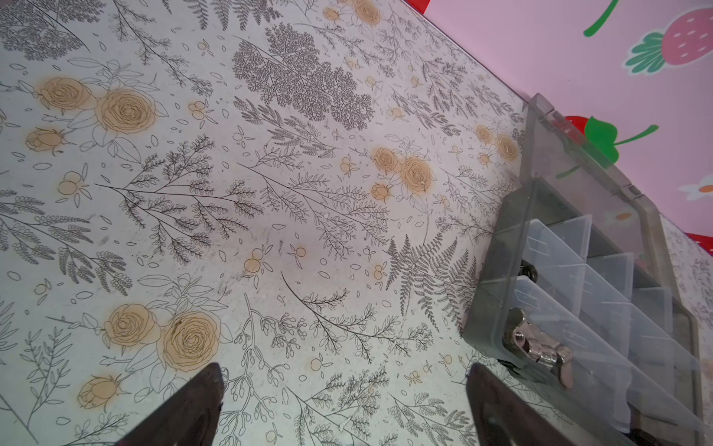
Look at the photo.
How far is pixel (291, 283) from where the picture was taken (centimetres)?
21.9

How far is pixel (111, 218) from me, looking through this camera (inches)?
7.4

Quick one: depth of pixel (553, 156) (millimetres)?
395

